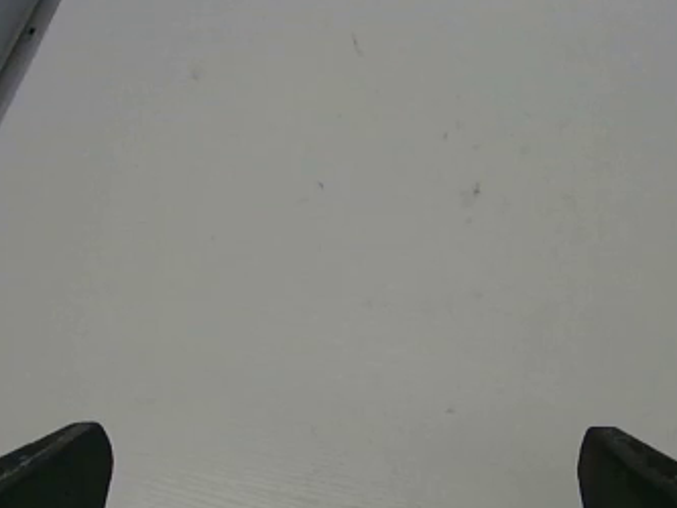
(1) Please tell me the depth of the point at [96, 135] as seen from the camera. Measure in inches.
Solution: 19.3 in.
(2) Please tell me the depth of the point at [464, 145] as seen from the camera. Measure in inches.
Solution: 19.9 in.
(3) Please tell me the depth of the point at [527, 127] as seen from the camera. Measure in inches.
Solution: 20.3 in.
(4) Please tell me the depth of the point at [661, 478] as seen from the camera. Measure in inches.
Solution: 4.2 in.
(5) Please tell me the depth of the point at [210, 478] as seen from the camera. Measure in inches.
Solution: 15.4 in.
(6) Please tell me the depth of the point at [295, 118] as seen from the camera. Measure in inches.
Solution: 20.0 in.
